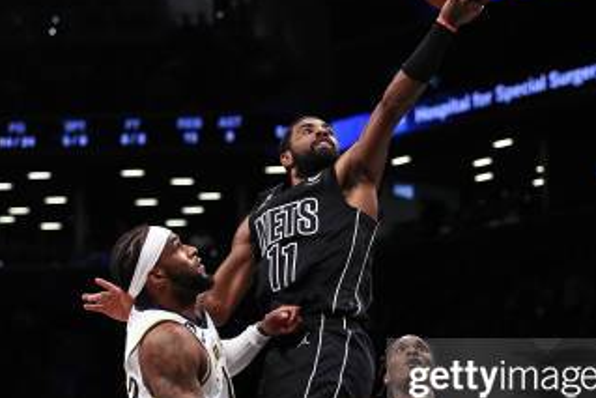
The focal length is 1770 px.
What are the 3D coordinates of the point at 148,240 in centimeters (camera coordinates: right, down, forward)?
(-57, 16, 670)

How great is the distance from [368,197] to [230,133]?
2579 centimetres

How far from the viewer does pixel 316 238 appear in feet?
24.5

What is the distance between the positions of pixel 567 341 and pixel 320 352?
18.7 meters

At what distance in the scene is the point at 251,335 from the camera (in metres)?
7.54

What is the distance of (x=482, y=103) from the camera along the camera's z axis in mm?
30785

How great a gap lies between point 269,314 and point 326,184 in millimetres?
637

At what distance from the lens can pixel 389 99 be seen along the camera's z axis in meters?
7.18

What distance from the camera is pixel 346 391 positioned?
285 inches

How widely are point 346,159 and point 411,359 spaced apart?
1.82 metres

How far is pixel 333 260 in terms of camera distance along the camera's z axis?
24.4 ft

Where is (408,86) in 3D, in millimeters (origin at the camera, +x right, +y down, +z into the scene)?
(448, -455, 7210)

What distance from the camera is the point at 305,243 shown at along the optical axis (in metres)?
7.48

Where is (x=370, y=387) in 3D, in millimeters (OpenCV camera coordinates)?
(311, 805, 7520)

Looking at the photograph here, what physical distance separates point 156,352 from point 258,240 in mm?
1395

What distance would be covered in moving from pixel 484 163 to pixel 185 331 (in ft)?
90.1

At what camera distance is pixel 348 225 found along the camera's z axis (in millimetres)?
7456

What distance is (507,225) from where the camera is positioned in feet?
102
